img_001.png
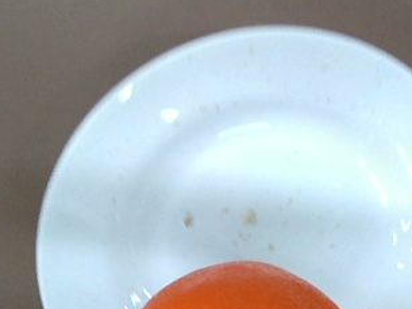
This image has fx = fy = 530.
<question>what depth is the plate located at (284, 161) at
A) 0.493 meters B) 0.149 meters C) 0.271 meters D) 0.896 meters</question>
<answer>C)</answer>
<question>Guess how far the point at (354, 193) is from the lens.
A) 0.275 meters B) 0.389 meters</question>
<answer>A)</answer>
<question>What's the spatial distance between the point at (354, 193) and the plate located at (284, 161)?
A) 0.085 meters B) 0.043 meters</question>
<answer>B)</answer>
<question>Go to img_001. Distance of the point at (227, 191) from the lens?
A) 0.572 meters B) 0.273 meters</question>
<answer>B)</answer>
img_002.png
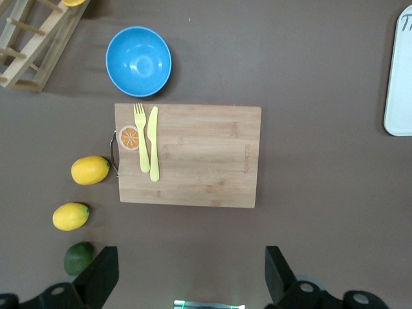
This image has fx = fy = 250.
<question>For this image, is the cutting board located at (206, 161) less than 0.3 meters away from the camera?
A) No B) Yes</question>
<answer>A)</answer>
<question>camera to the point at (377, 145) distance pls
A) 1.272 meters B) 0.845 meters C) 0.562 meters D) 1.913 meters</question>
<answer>C)</answer>
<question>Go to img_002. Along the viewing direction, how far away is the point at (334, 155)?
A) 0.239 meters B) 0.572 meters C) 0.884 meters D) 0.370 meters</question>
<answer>B)</answer>
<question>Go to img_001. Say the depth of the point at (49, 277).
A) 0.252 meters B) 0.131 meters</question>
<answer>A)</answer>
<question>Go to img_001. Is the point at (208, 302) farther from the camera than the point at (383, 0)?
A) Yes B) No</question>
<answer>B)</answer>
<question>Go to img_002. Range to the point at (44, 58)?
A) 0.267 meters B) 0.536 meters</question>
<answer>B)</answer>
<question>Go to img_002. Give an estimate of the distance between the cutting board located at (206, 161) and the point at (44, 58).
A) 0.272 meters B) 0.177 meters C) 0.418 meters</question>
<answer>C)</answer>
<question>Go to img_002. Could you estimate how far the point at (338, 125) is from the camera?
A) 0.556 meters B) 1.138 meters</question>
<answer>A)</answer>
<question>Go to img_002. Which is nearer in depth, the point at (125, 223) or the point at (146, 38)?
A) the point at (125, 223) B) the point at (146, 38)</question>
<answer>B)</answer>
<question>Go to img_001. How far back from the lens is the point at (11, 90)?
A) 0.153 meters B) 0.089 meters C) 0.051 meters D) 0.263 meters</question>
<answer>D)</answer>
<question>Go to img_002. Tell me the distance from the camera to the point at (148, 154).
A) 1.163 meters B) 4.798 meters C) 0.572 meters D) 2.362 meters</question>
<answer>C)</answer>
